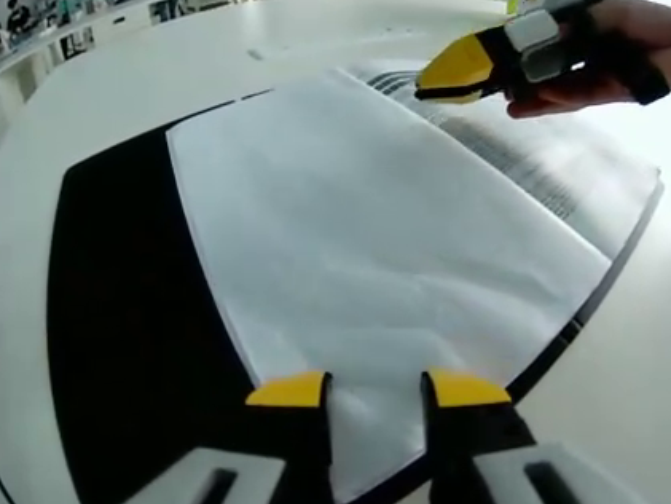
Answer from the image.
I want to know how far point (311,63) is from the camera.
Looks like 35.5 cm.

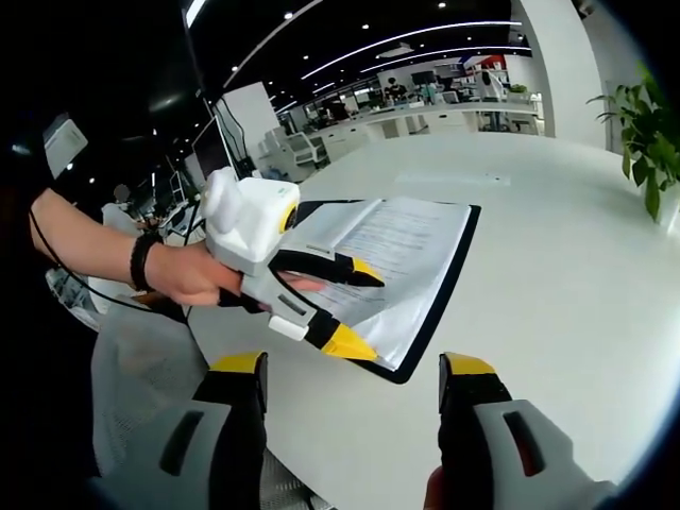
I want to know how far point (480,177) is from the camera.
Looks like 42.0 cm.

